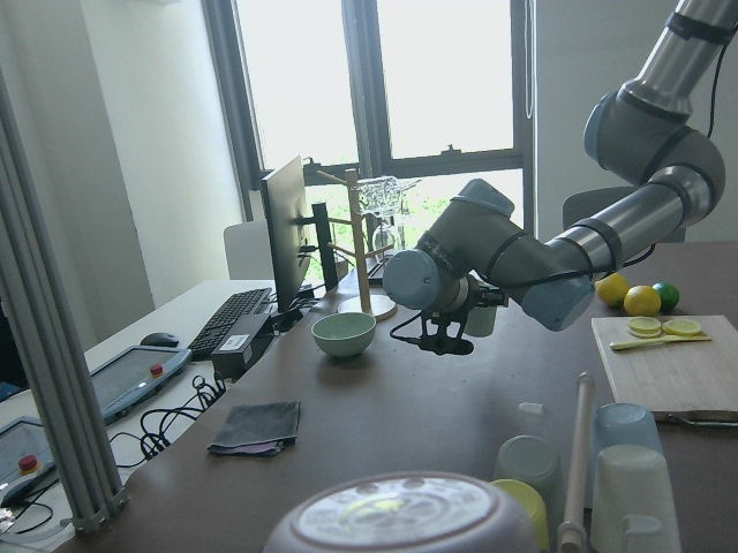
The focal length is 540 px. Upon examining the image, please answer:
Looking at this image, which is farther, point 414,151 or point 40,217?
point 414,151

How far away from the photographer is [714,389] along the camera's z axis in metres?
0.813

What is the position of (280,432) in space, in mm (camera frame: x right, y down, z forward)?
(-141, 243, 852)

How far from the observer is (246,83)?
3.219 metres

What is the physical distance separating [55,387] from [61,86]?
2171 millimetres

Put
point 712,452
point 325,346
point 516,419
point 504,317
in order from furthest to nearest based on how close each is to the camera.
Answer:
point 504,317 > point 325,346 > point 516,419 > point 712,452

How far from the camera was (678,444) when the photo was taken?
722 mm

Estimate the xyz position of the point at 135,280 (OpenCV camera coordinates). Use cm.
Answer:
(-112.4, 0.4, 257.6)

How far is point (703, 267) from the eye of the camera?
128.4 centimetres

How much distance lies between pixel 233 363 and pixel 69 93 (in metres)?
1.767

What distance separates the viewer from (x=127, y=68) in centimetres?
243.6

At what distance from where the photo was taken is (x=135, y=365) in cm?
134.6

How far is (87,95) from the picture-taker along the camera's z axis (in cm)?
231.3

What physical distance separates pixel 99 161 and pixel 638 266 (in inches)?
87.47

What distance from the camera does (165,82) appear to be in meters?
2.691

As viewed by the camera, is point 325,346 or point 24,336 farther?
point 325,346

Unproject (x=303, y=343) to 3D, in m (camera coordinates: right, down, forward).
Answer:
(-0.144, 0.141, 1.174)

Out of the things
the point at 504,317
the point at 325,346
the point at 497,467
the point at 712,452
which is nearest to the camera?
the point at 497,467

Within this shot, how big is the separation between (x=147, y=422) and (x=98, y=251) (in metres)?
1.749

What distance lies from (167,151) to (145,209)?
352 mm

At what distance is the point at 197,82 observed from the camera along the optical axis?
9.712 ft

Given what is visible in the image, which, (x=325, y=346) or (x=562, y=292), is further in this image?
(x=325, y=346)

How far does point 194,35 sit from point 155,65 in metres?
0.430
